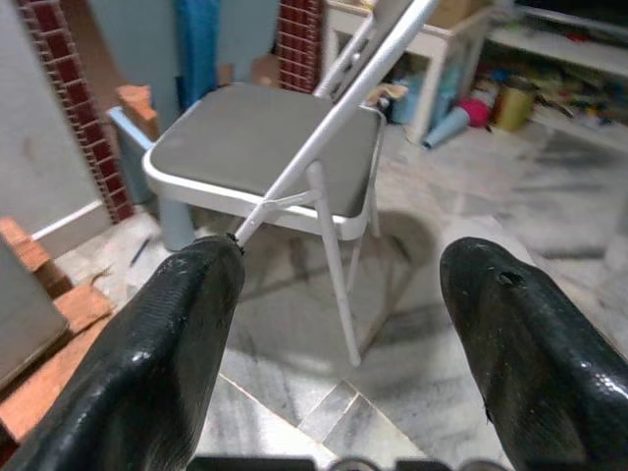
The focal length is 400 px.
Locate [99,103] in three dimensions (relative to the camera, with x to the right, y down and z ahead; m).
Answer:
(-0.503, -0.305, 0.916)

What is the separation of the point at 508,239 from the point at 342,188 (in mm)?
707

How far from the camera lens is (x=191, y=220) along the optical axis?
1.041 meters

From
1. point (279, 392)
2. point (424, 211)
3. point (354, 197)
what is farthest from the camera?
point (424, 211)

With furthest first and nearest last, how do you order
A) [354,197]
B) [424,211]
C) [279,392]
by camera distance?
[424,211]
[279,392]
[354,197]

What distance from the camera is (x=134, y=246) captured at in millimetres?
1064

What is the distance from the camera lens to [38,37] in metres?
0.774

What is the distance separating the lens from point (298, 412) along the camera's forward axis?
78.0 centimetres

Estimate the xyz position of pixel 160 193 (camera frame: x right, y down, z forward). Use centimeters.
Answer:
(-25.5, -6.8, 64.8)

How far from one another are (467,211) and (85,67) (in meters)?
1.062

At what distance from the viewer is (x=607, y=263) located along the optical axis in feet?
3.533

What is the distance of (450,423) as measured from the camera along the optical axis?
0.776m

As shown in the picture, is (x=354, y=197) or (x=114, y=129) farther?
(x=114, y=129)

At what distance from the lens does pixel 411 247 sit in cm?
108.5

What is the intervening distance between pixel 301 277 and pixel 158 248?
39.5cm

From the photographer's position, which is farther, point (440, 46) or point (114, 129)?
point (440, 46)

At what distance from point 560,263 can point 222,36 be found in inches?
39.75

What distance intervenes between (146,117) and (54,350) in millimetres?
503

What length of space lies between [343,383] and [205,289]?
80.9 cm

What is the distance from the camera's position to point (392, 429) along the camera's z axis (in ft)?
2.508

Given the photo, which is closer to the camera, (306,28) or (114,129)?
(114,129)

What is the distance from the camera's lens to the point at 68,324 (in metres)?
0.651

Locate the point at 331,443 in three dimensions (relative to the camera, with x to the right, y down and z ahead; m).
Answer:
(0.025, 0.388, 0.745)
